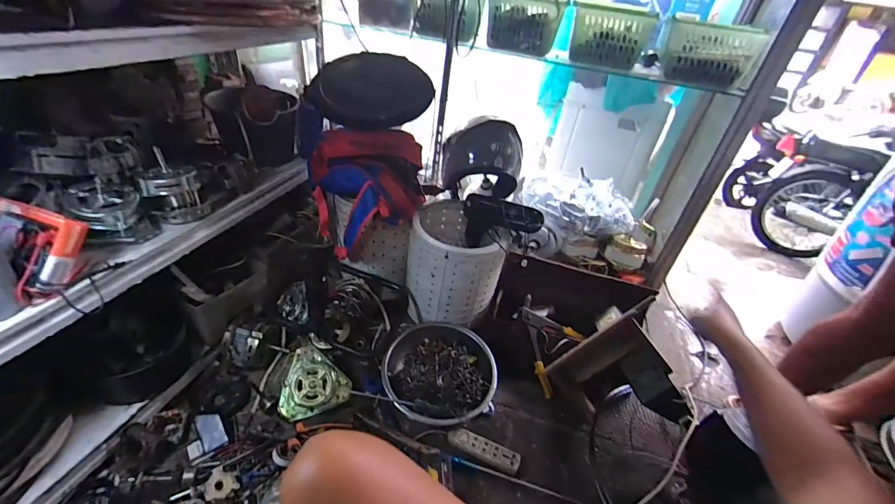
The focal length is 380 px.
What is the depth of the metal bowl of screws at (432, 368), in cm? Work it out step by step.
Opposite edges: (381, 374), (498, 374)
Real size ≈ 31.4 cm
Size in the image = 498 − 381 = 117 px
Distance = focal length × real size ÷ size in the image = 380 × 31.4 ÷ 117 = 102.0 cm
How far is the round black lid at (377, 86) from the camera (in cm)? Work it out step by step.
Opposite edges: (304, 91), (435, 91)
Real size ≈ 35.1 cm
Size in the image = 435 − 304 = 131 px
Distance = focal length × real size ÷ size in the image = 380 × 35.1 ÷ 131 = 101.8 cm
